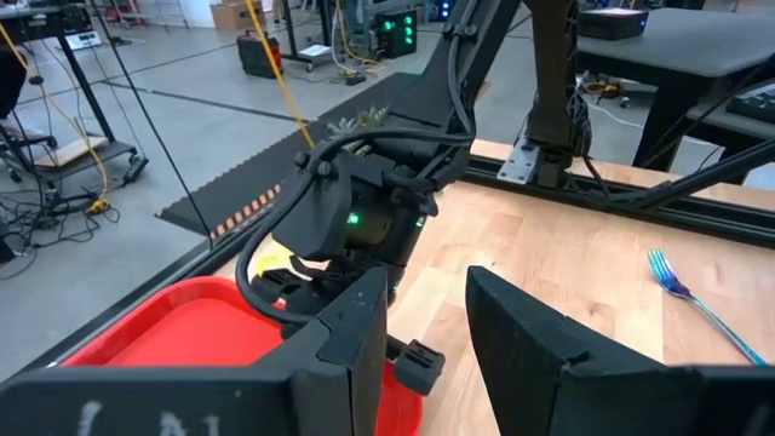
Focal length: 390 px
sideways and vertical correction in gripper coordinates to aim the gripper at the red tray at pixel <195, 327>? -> left: 0.243m, down: 0.221m
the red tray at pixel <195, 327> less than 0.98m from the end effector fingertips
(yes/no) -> yes
